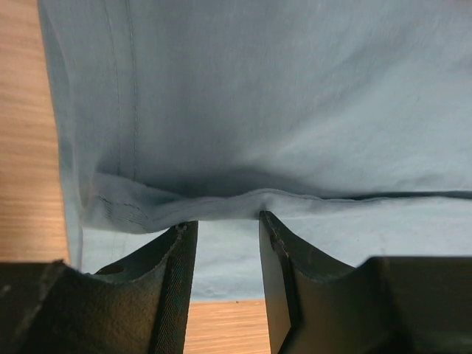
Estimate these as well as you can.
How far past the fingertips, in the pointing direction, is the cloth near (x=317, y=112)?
The cloth near (x=317, y=112) is 2.9 centimeters ahead.
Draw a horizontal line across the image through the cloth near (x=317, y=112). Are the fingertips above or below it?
In the image, the fingertips are below the cloth near (x=317, y=112).
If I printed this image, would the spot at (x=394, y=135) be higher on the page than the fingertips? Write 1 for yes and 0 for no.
1.
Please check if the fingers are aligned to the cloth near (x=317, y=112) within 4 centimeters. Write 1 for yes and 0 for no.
0
